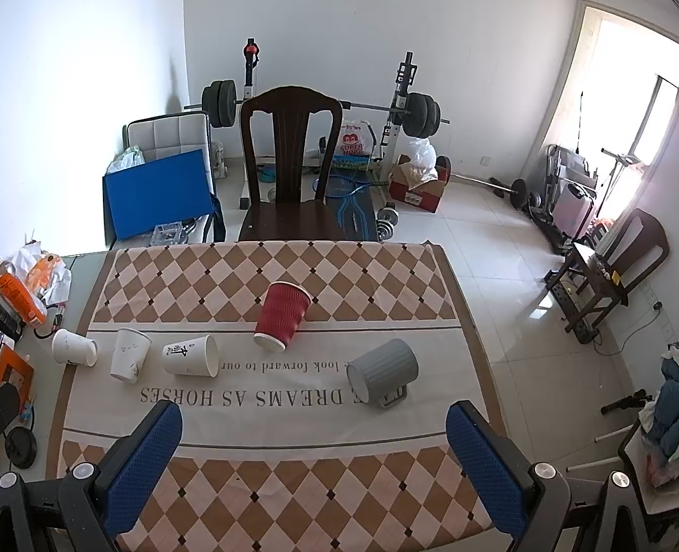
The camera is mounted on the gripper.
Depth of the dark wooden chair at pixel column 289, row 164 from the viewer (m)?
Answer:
around 1.32 meters
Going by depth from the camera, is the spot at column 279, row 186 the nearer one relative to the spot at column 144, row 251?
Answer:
no
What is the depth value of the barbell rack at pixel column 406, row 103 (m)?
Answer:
around 1.87 meters
